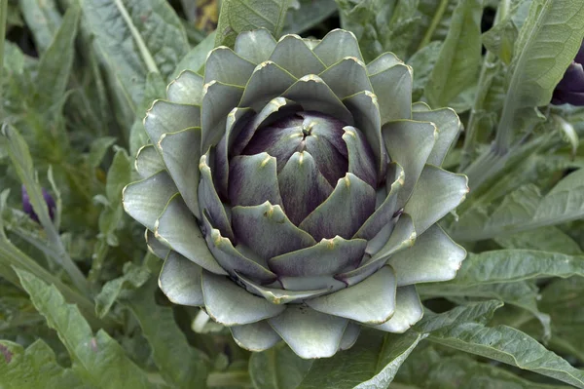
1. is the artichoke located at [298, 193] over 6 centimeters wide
Yes
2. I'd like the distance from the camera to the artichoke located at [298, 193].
16.3 inches
